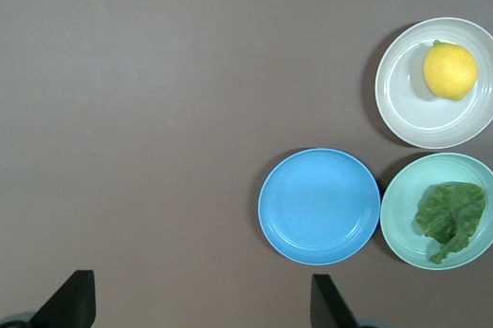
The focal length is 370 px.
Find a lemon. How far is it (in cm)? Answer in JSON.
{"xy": [449, 71], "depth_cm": 51.4}
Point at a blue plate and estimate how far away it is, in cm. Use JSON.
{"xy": [319, 206], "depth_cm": 61.3}
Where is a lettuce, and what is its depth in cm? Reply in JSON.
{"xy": [449, 217], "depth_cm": 58.8}
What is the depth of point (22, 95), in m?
0.610
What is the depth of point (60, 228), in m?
0.645
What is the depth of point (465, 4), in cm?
55.7
